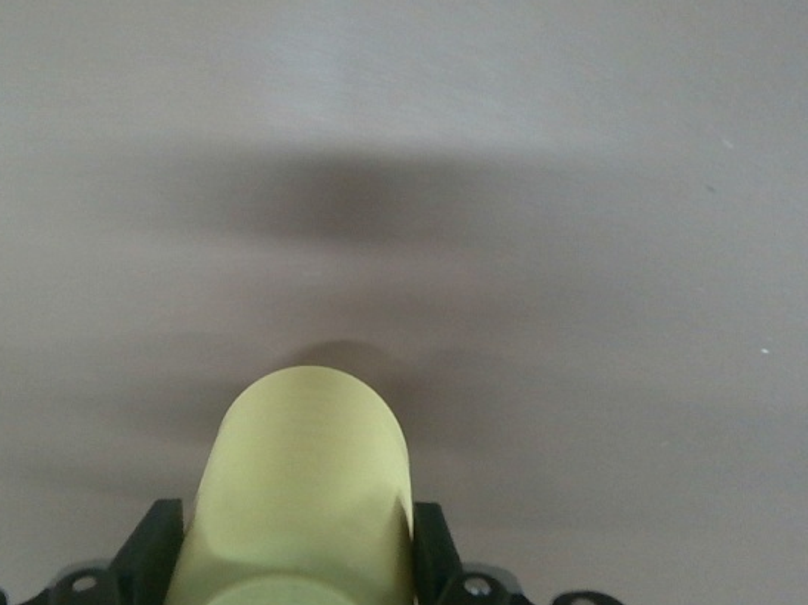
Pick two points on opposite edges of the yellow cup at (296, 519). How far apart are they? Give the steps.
Actual size ≈ 5.3 cm
Opposite edges: (194, 519), (409, 519)
Apparent size = 409 - 194 = 215 px
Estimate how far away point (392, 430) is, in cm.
18.2
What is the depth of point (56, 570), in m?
0.27
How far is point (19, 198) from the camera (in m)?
0.22
